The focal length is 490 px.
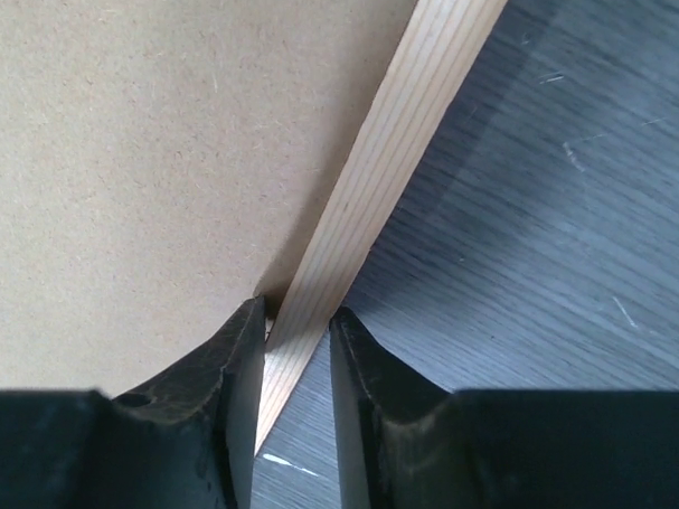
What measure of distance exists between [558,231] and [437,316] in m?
0.04

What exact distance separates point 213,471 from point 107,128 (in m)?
0.11

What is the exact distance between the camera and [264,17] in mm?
109

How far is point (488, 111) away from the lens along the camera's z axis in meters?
0.11

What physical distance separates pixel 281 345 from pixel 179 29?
0.10 m

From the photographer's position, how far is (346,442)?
0.10 metres

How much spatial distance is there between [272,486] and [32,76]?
191 mm

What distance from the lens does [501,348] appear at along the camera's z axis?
0.15 m

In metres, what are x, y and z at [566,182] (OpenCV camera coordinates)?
(0.053, -0.017, 0.117)

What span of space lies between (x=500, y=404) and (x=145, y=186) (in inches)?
5.15

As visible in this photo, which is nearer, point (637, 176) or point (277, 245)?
point (637, 176)

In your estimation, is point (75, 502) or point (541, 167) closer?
point (75, 502)

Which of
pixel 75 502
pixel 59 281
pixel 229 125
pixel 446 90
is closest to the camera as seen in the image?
pixel 75 502

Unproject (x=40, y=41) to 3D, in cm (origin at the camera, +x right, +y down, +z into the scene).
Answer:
(-8.0, -5.7, 12.4)

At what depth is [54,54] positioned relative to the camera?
125mm

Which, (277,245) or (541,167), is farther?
(277,245)

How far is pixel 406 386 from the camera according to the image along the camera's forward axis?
3.31 inches

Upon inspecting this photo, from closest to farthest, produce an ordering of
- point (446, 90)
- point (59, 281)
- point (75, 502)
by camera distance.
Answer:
point (75, 502) < point (446, 90) < point (59, 281)

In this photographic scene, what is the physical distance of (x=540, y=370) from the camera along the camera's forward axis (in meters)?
0.15

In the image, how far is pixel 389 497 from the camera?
61mm

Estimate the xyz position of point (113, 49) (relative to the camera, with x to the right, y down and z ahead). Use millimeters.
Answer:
(-58, -53, 121)

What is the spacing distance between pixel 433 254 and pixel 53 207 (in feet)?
0.41

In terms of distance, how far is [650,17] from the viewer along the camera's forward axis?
97 mm
